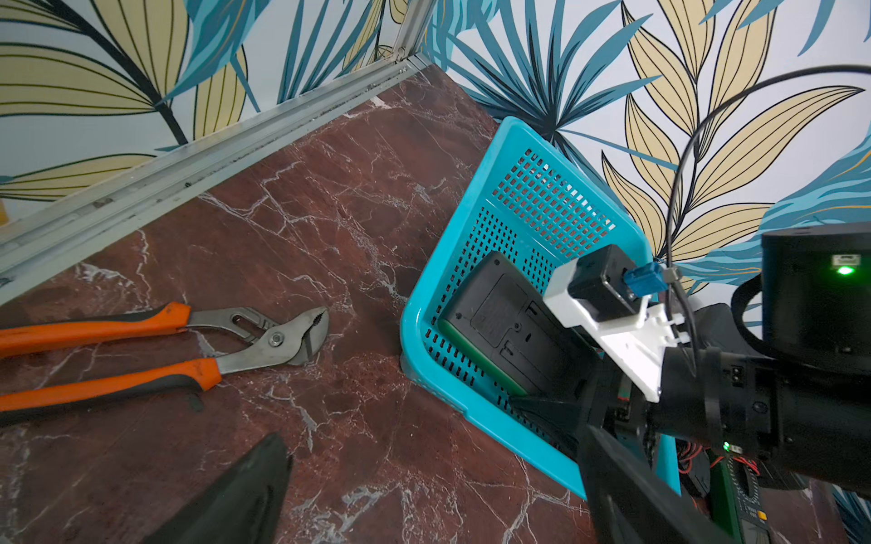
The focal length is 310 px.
Q: Should the end effector go left or right so it's aligned with the basket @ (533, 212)?
A: Right.
Q: fingertips to the basket, forward component along the approach axis only?
A: Roughly 34.9 cm.
